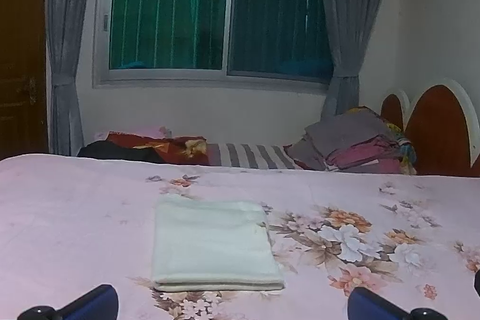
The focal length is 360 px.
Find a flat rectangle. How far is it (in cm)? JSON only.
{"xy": [215, 246], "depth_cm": 52.9}
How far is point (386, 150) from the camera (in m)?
1.76
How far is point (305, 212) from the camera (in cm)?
74.3
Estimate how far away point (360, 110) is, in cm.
212.3
